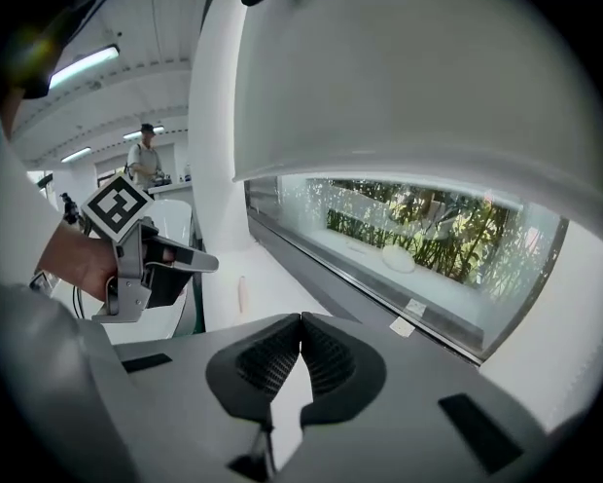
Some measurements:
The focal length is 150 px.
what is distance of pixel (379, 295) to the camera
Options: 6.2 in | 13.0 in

13.0 in

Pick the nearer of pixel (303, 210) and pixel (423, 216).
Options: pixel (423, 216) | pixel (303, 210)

pixel (423, 216)

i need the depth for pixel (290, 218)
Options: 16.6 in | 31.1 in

31.1 in

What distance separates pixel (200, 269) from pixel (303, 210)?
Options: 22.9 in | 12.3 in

22.9 in

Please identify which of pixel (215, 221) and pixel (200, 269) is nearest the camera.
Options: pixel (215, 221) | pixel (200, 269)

pixel (200, 269)

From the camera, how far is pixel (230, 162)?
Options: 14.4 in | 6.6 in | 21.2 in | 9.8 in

21.2 in

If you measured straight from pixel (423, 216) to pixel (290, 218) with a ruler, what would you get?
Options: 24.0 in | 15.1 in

24.0 in

